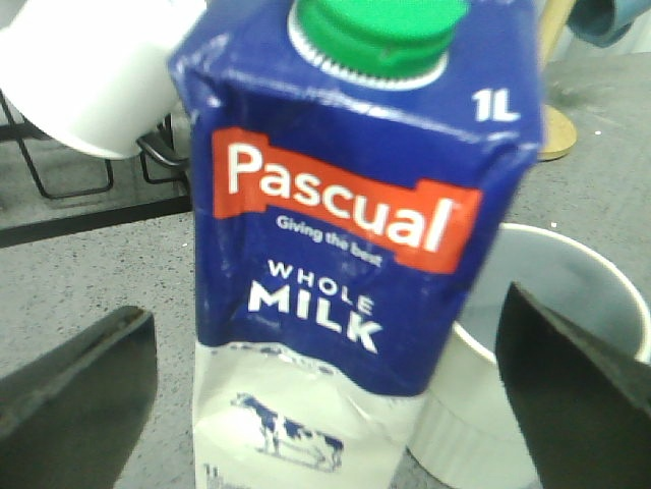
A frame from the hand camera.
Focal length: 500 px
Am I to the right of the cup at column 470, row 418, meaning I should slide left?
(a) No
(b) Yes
(a)
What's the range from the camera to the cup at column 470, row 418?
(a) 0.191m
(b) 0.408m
(a)
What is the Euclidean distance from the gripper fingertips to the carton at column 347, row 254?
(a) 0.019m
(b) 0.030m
(b)
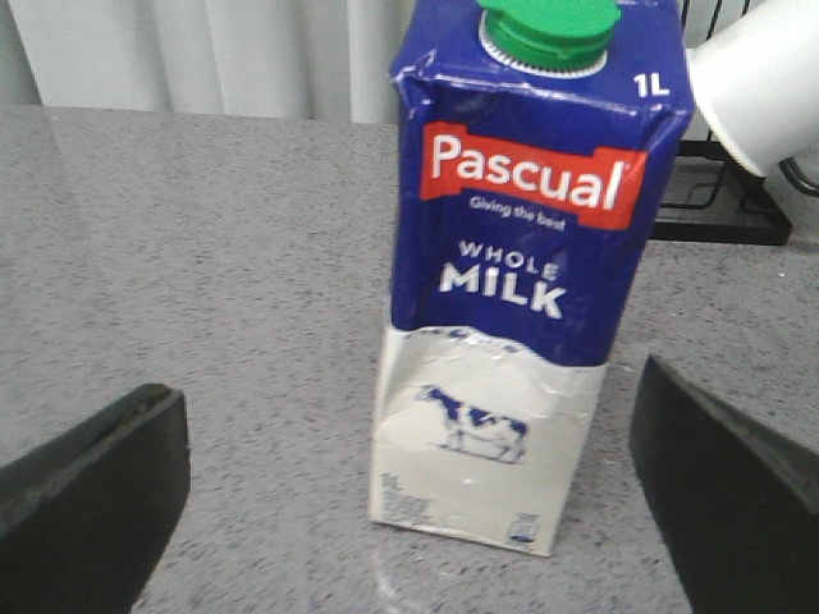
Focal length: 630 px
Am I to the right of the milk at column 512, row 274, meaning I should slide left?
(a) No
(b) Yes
(a)
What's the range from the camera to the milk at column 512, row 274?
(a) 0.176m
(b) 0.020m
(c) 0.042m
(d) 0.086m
(a)
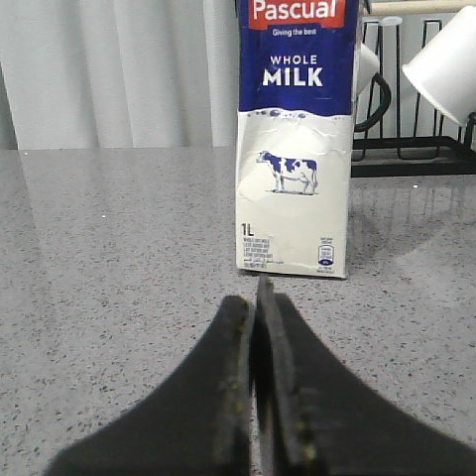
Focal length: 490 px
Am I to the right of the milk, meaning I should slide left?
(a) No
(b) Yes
(a)
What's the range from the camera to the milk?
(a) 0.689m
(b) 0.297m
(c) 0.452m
(b)
